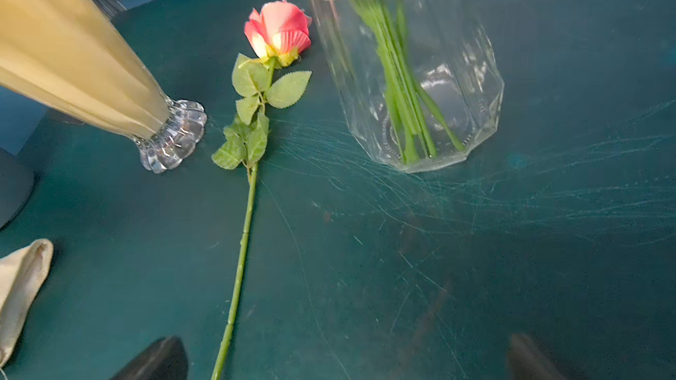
[INFO] gripper opening for the pink rose: 0.065 m
[INFO] Distance (the pink rose near x=275, y=28, the green stem near x=251, y=170): 0.145 m
[INFO] range to the green stem near x=251, y=170: 0.330 m
